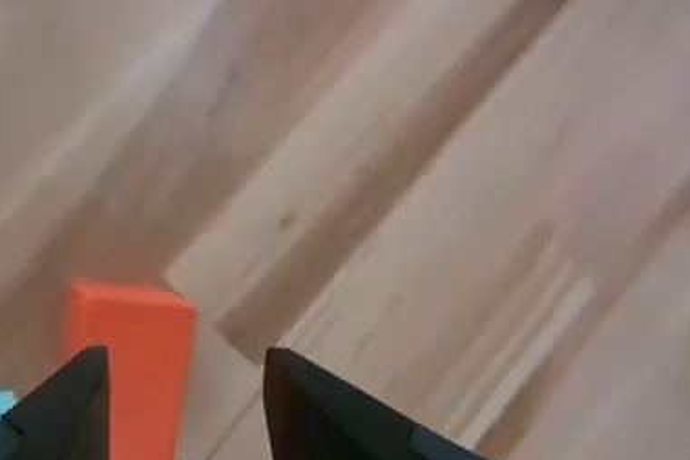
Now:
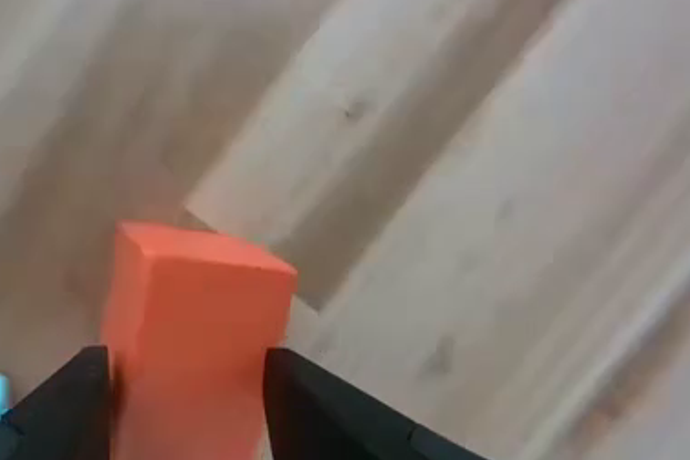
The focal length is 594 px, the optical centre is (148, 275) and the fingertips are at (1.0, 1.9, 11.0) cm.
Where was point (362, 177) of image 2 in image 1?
[292, 269]
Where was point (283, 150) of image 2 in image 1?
[236, 243]
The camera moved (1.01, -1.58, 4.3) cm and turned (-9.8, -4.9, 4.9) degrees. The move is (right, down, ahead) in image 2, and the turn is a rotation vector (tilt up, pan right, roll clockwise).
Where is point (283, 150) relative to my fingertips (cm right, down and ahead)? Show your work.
Match in image 1: (236, 243)
Lens distortion: small
Corrected for the turn = (236, 243) rotated by (9.8, 4.9, -4.9) degrees = (284, 128)
Disparity in y = 128 − 150 = -22 px
Pixels from centre = 128 − 275 = -147 px
Depth = (focal length × move down − pixels from centre × move ahead) ÷ disparity = (594 × (-1.58) − (-147) × 4.3) ÷ (-22) = (-938.52 − (-632.1)) ÷ (-22) = -306.42 ÷ (-22) = 13.9 cm
Right of the camera = (x − centre x) × depth ÷ focal length = (283 − 148) × 13.9 ÷ 594 = 3.2 cm
Down from the camera = (y − centre y) × depth ÷ focal length = (150 − 275) × 13.9 ÷ 594 = -2.9 cm
Offset = (right, down, depth) − fingertips = (3.2, -2.9, 13.9) − (1.0, 1.9, 11.0) = (2.2, -4.8, 2.9) cm
Between the fingers? no
